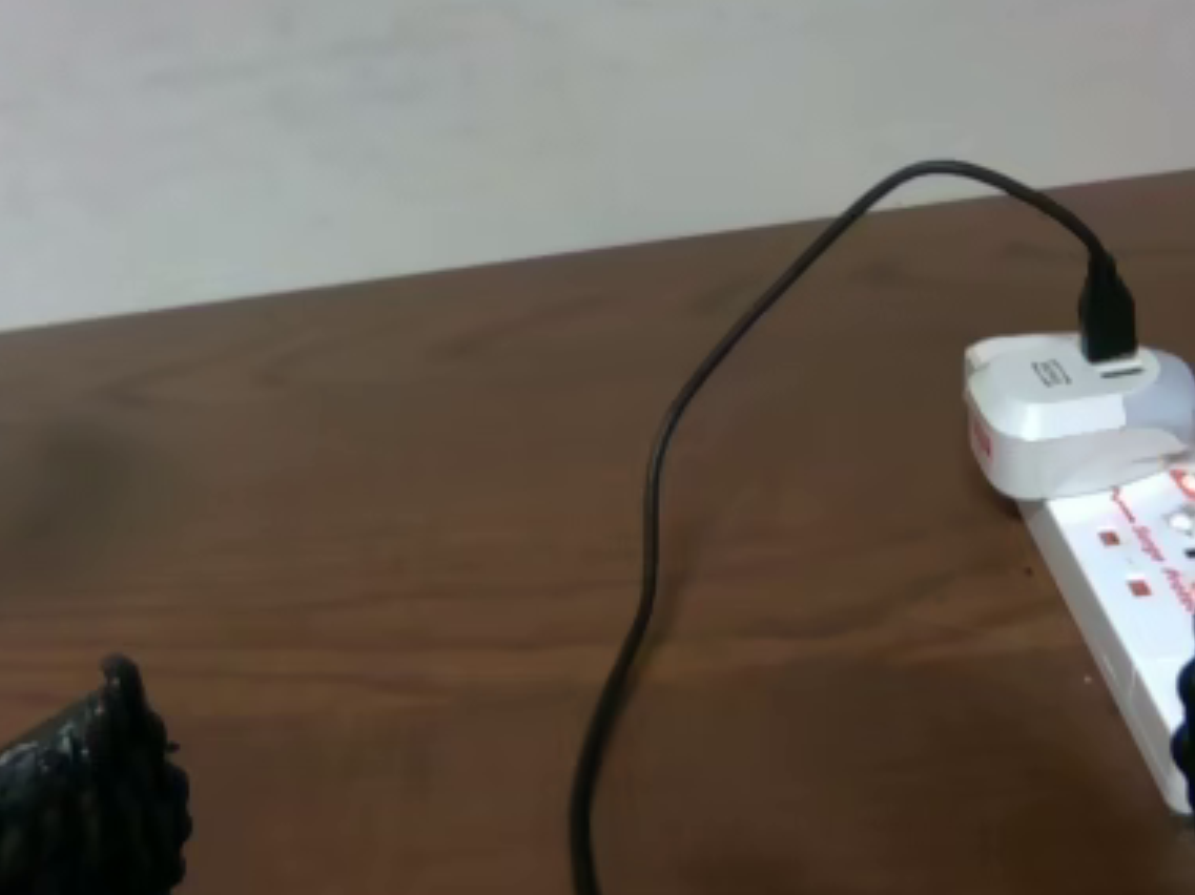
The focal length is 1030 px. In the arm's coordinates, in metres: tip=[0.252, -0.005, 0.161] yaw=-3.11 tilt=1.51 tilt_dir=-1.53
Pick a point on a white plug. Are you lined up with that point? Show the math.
White plug: at (1076, 423)
Going straight down, the gripper lands: below the image
Offset right in the image ~ 0.122 m
Offset up in the image ~ 0.208 m
Image right, in the arm's axes = (cos(yaw), sin(yaw)) = (cos(-3.11), sin(-3.11)) = (-1.000, -0.032)
Image up, in the arm's axes = (-sin(yaw), cos(yaw)) = (0.032, -1.000)
Move = offset right * image right + offset up * image up = 0.122 * (-1.000, -0.032) + 0.208 * (0.032, -1.000) = (-0.115, -0.212) m
Target = tip + move = (0.252, -0.005) + (-0.115, -0.212) = (0.137, -0.217) m
Length of the move = sqrt((-0.115)**2 + (-0.212)**2) = 0.241 m
Lined up (within 0.02 m)? 0.241 >= 0.02, so no
